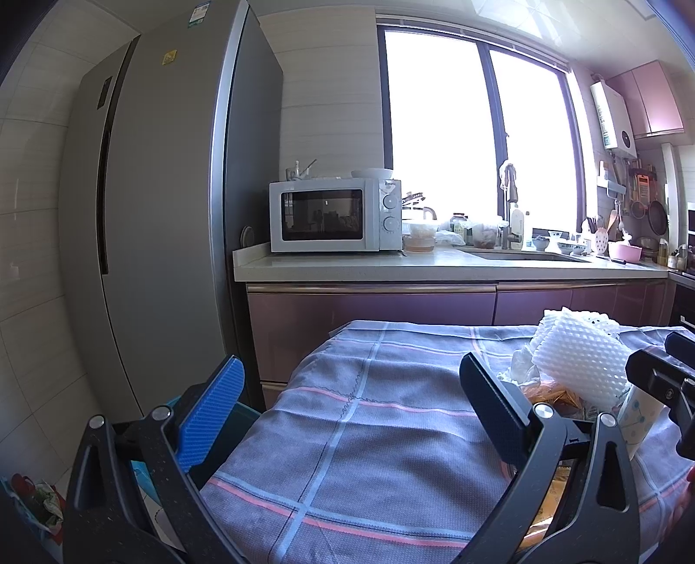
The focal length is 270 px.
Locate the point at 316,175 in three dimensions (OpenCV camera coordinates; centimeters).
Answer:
(-15.9, -49.4, 119.1)

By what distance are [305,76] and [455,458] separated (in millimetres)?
1530

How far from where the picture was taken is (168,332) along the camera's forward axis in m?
0.656

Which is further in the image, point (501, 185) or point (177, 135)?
point (501, 185)

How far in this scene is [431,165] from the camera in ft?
4.163

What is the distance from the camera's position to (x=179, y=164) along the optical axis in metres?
0.554

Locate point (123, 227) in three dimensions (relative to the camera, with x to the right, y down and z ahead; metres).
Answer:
(-0.702, -0.164, 0.590)

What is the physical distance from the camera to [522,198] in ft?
4.280

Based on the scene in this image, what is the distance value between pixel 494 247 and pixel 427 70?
3.549ft

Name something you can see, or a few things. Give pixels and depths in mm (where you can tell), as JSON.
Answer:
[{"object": "tall grey fridge", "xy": [165, 217], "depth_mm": 584}, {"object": "foam netting", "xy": [580, 365]}, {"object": "paper cup", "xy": [643, 419]}]

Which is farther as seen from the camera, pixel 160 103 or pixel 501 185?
pixel 501 185

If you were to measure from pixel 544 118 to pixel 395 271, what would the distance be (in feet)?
5.396

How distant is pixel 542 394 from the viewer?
19.3 centimetres

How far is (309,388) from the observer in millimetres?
304

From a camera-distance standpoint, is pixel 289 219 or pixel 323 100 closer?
pixel 289 219

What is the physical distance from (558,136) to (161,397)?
256.2 centimetres

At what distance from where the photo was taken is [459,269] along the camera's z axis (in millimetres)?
691

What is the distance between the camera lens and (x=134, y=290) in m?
0.632
